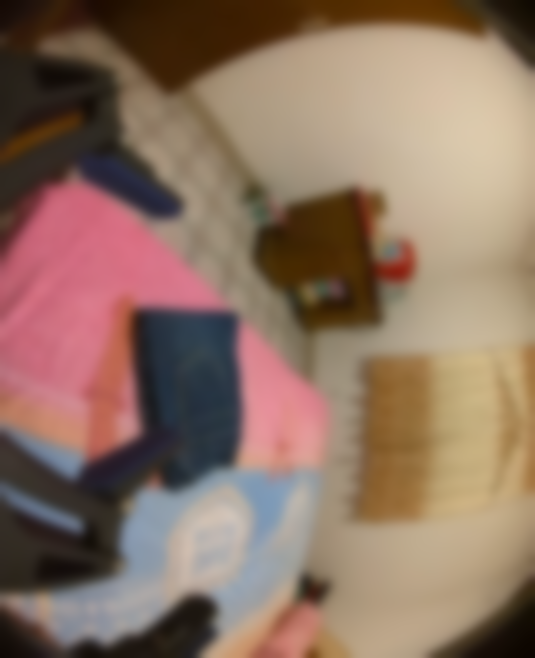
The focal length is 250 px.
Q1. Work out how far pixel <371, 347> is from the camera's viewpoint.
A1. 2.13 meters.

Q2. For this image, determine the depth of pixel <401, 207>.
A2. 1.54 meters.

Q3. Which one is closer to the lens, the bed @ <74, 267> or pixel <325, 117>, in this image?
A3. The bed @ <74, 267>.

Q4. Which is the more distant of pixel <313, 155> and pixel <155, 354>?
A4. Pixel <313, 155>.

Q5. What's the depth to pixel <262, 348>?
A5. 0.68 meters.

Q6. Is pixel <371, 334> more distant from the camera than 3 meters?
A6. No.

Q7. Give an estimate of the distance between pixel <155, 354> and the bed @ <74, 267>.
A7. 0.17 meters.

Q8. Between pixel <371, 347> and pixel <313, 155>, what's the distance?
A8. 1.68 meters.

